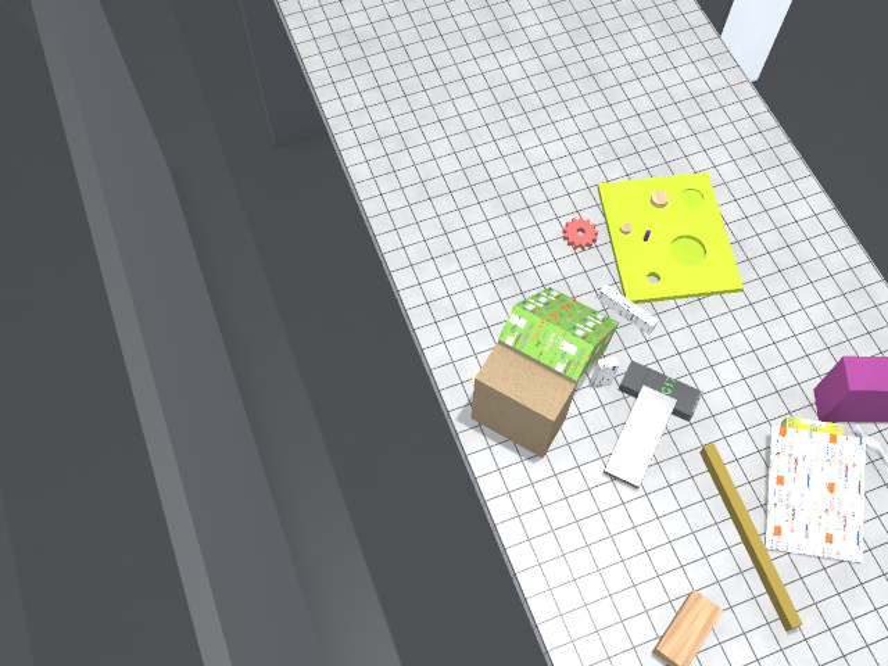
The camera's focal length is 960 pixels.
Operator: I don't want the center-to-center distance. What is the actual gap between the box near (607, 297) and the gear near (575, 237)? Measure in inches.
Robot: 2.7 inches
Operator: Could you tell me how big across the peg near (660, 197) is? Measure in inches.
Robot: 0.9 inches
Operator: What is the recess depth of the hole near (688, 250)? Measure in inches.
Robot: 0.3 inches
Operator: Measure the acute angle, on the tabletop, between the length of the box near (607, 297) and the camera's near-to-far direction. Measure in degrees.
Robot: 51°
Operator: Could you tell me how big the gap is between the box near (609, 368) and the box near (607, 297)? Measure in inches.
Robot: 3.2 inches
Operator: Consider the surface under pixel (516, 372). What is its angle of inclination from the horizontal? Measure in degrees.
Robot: 0°
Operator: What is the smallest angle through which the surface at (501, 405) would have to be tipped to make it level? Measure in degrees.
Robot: 90°
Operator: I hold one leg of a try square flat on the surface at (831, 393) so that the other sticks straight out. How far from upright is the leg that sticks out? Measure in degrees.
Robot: 90°
